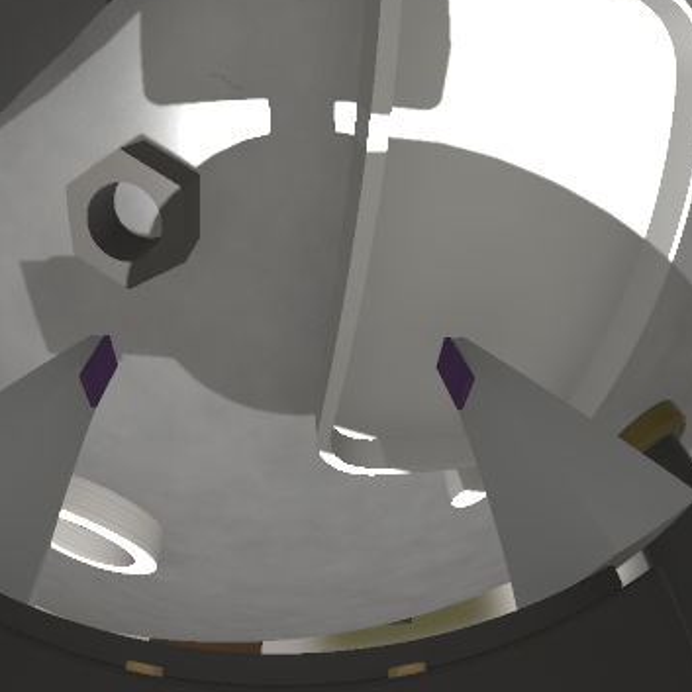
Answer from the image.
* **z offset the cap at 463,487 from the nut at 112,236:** 7.4 centimeters
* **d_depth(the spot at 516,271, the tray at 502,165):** 2.2 centimeters
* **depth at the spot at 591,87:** 7.9 centimeters
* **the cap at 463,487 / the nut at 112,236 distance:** 16.6 centimeters
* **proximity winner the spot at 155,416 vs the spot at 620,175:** the spot at 620,175
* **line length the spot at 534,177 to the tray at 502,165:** 1.2 centimeters
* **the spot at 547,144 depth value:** 8.9 centimeters
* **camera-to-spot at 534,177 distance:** 9.5 centimeters
